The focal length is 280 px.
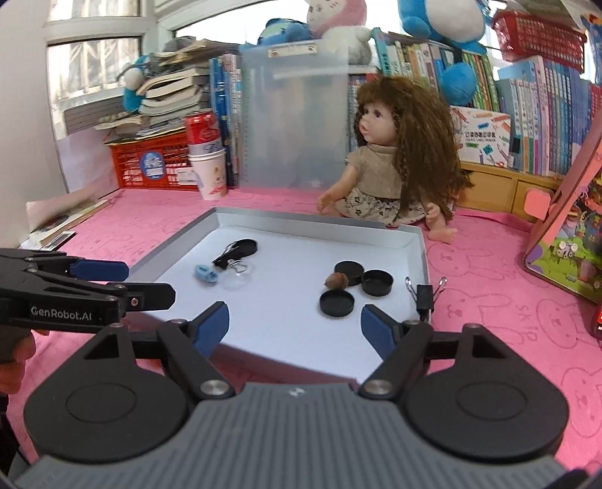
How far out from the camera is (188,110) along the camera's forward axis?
0.530 meters

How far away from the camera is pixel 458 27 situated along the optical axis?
0.352m

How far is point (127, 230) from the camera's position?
0.457 meters

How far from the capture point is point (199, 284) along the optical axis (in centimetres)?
30.5

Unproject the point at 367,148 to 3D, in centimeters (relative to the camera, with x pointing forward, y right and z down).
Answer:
(40.9, 10.8, -14.2)

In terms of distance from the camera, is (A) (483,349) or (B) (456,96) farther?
(B) (456,96)

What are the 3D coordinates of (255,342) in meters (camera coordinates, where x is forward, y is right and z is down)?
(0.231, -0.037, 0.090)

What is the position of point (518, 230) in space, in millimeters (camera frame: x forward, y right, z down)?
(374, 382, -16)

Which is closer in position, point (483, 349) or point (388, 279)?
point (483, 349)

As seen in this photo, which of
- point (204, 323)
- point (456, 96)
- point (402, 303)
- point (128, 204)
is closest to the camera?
point (204, 323)

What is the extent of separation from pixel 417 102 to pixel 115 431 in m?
0.402

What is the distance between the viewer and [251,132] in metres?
0.540

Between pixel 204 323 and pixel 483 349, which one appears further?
pixel 204 323

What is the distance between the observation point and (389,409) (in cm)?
4.8

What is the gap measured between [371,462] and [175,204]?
1.962ft

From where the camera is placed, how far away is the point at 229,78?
19.68 inches

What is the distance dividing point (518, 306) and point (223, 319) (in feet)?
0.996

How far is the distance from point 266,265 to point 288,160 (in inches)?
10.90

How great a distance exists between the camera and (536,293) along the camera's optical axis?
243mm

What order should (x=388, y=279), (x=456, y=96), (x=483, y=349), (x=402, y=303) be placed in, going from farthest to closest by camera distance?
1. (x=456, y=96)
2. (x=388, y=279)
3. (x=402, y=303)
4. (x=483, y=349)

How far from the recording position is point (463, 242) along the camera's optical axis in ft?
1.177

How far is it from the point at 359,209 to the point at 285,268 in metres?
0.176

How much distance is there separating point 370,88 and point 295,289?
0.294 m
